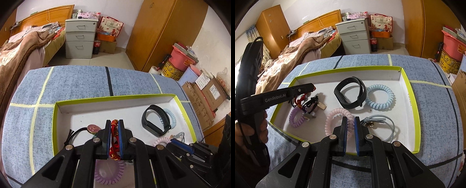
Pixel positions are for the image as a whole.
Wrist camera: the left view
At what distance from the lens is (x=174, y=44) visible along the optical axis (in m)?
0.69

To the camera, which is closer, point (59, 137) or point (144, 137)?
point (59, 137)

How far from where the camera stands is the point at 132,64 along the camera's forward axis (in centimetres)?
128.3

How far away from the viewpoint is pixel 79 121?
0.14m

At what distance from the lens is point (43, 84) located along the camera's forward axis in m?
0.16

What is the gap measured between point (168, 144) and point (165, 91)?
177mm

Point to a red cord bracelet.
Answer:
[114,138]

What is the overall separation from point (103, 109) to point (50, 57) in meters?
0.86

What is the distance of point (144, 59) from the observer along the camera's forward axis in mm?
957

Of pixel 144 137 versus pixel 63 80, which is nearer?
pixel 144 137

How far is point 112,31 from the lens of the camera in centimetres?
109.0

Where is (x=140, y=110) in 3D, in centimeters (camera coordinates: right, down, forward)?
(5.6, 2.4, 18.1)

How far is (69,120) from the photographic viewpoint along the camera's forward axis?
132 millimetres

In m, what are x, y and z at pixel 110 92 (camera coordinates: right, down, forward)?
(-0.008, -0.017, 0.192)

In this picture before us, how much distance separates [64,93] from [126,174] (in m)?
0.18

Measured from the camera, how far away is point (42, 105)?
131 millimetres

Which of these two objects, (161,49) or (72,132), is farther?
(161,49)

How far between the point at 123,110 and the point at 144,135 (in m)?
0.06
